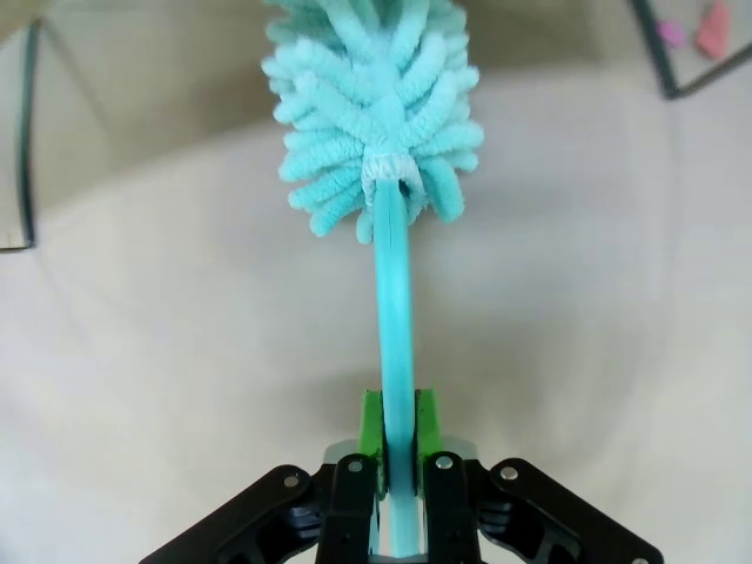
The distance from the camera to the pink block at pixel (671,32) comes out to 15 cm.
